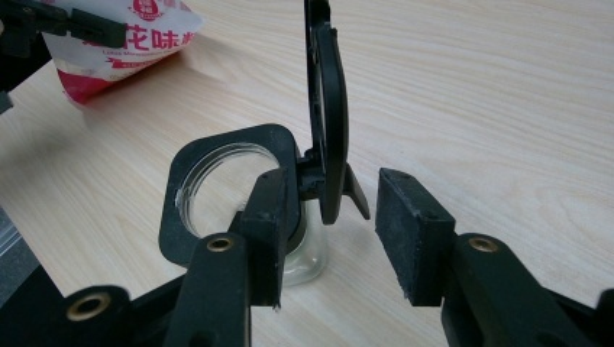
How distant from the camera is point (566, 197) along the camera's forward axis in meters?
0.201

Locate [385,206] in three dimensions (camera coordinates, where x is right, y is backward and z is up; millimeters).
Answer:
(24, -94, -10)

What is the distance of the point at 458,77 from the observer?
0.875 feet

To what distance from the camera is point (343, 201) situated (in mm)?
234

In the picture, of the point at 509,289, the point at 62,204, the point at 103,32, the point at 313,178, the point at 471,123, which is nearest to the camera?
the point at 509,289

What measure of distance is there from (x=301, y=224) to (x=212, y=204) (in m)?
0.139

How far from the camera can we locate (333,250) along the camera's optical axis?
217 mm

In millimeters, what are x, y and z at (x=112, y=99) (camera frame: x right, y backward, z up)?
(-224, -360, 86)

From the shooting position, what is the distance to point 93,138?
1.095 ft

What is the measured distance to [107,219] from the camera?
27.6 cm

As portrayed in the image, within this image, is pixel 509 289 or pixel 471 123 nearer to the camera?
pixel 509 289

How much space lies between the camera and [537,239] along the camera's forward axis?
7.61 inches

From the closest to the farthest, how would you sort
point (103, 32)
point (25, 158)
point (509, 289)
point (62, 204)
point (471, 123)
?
point (509, 289)
point (471, 123)
point (103, 32)
point (62, 204)
point (25, 158)

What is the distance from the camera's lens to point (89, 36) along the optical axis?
26.4 centimetres

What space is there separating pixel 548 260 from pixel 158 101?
1.192 feet

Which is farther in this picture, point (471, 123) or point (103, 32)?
point (103, 32)

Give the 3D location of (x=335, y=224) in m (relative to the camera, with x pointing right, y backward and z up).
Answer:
(0.021, -0.227, -0.037)

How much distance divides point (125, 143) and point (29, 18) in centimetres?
12.4

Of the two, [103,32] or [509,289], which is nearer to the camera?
[509,289]

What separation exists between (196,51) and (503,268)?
38.5cm

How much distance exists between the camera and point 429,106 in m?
0.259

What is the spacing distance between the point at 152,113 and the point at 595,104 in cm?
38.7

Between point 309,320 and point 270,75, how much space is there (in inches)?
9.04
